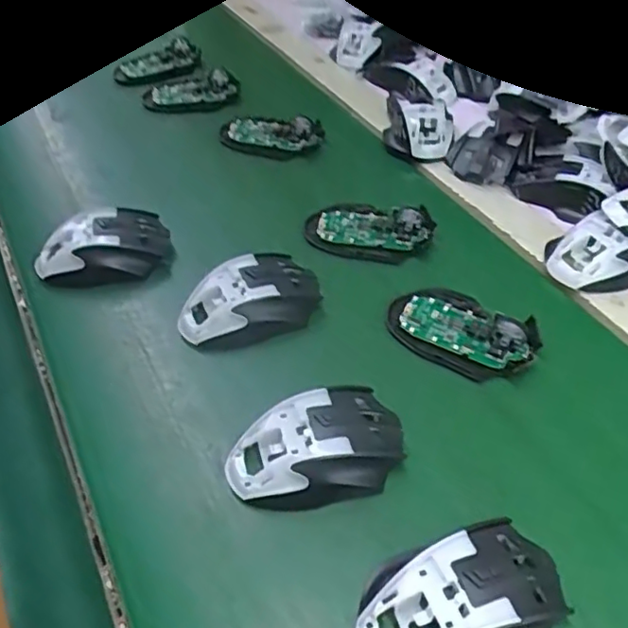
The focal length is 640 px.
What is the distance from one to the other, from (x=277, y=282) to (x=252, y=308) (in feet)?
0.10

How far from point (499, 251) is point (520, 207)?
0.250 feet

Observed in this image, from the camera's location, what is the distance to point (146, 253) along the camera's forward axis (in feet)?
1.87

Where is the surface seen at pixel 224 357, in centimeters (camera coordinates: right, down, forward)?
(-7.0, 3.5, 50.2)

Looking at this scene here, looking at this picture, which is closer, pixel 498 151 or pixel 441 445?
pixel 441 445

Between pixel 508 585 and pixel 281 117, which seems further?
pixel 281 117

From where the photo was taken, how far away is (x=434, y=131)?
672 millimetres

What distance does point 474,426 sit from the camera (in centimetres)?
44.3

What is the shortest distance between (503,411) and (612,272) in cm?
16.4

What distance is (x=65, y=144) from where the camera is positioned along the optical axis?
716 millimetres

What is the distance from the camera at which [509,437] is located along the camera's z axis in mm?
437

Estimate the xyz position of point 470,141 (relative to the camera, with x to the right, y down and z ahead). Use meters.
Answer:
(0.159, -0.175, 0.649)

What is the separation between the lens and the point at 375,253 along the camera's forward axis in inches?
22.27

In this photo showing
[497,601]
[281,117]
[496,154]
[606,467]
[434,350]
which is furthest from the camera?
[281,117]

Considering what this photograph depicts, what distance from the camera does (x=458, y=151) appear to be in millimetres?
651

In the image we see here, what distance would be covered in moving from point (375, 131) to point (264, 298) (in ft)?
0.99

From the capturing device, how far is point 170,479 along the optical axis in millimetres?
425

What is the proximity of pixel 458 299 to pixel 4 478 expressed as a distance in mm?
352

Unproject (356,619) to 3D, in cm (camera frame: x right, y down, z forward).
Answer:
(2.3, 16.9, 35.4)

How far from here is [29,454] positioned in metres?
0.42

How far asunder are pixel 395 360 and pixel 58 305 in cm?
28.4

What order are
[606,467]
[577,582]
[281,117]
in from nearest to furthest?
[577,582], [606,467], [281,117]

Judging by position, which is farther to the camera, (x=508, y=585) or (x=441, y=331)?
(x=441, y=331)
